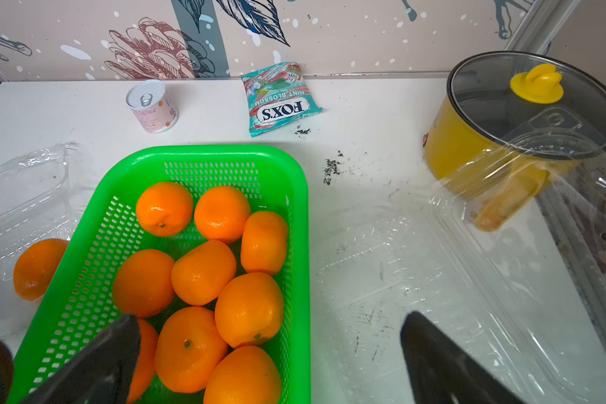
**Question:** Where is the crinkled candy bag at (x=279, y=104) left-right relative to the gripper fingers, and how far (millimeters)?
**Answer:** 12mm to the right to line up with the crinkled candy bag at (x=279, y=104).

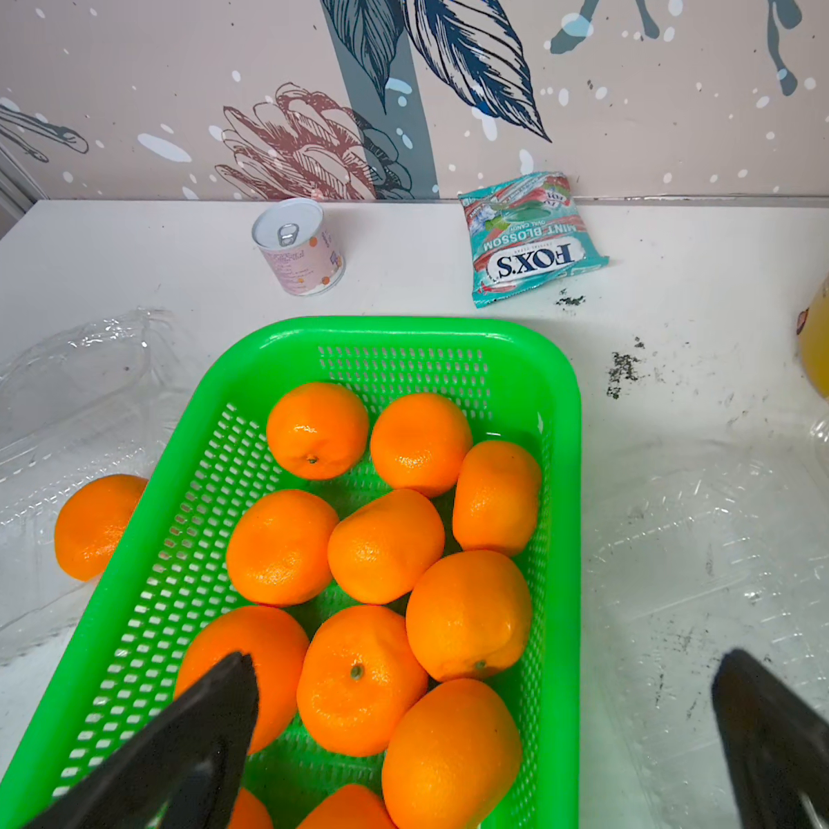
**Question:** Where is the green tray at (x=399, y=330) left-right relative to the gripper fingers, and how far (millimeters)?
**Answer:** 65mm to the left to line up with the green tray at (x=399, y=330).

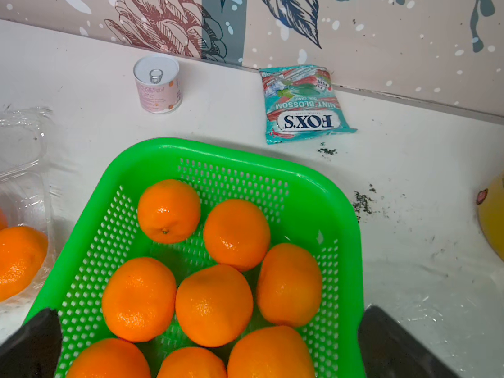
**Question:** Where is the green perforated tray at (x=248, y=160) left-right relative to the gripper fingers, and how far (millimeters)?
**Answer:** 41mm to the right to line up with the green perforated tray at (x=248, y=160).

